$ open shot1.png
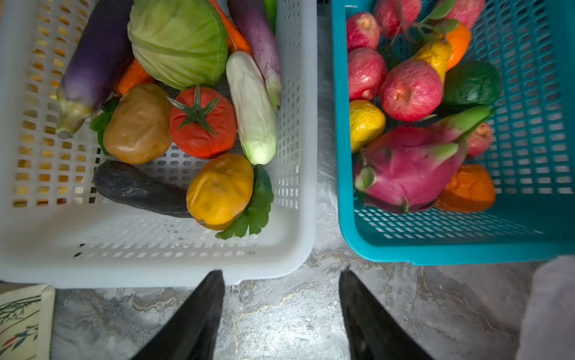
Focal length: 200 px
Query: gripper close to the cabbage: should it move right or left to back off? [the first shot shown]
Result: right
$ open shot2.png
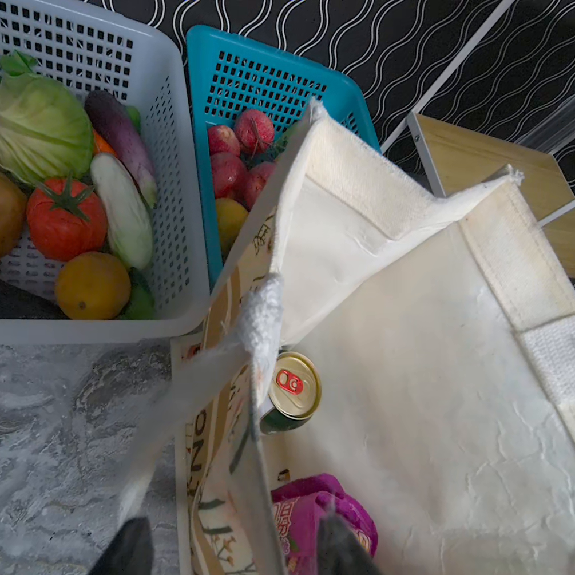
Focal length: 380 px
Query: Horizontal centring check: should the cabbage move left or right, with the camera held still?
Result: right
